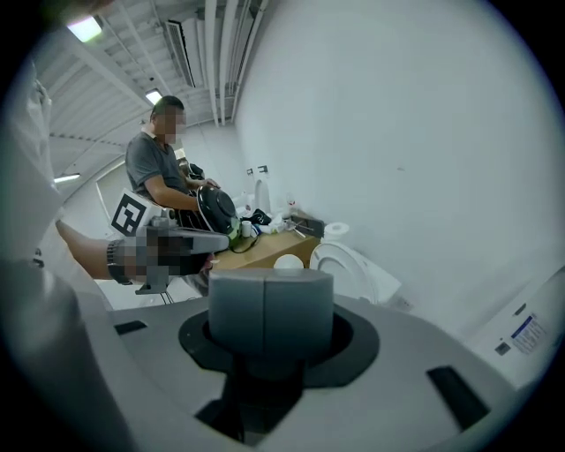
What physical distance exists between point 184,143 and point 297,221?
12.002 ft

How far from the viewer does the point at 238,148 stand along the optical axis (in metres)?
2.984

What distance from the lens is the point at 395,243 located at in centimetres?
47.8

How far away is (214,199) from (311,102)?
83.3 cm

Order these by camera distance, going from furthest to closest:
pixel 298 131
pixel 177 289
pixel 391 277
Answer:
pixel 177 289 > pixel 298 131 > pixel 391 277

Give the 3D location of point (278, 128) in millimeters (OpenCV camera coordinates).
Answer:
(-35, -888, 1073)

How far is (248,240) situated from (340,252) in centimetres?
67.2

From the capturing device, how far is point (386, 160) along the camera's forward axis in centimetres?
41.6

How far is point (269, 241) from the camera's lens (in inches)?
35.23

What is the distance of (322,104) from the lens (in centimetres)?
56.7

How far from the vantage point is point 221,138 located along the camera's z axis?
111.26 inches

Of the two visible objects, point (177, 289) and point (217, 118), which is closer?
point (177, 289)

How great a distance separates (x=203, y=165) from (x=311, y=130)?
10.229 ft

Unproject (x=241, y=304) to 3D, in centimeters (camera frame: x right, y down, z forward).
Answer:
(-2.1, 4.1, 6.2)

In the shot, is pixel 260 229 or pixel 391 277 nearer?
pixel 391 277

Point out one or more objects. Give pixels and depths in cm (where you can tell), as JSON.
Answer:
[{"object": "brush", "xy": [286, 262]}, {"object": "toilet", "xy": [354, 265], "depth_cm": 38.6}]

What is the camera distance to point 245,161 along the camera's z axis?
274.8cm

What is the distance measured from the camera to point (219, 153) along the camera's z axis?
289.4 cm
